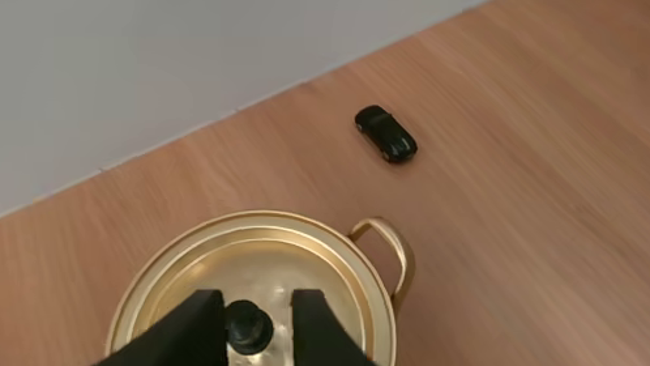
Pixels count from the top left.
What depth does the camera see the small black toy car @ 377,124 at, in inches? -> 18 in
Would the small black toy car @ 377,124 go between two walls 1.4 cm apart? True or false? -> False
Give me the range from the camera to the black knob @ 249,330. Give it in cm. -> 28 cm
